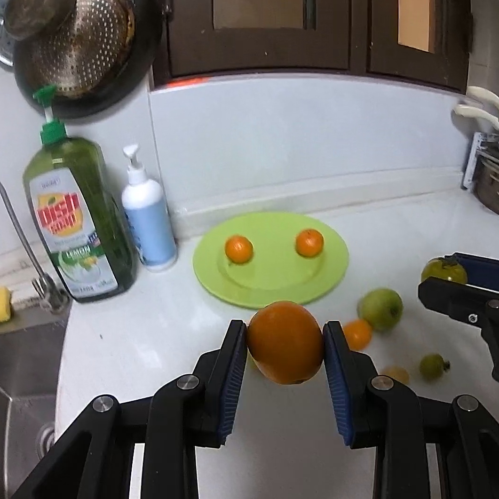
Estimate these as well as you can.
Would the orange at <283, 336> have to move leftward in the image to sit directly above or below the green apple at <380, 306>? no
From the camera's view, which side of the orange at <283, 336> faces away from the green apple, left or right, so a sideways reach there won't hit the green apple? left
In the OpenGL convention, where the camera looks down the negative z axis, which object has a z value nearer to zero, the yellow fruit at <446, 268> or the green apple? the yellow fruit
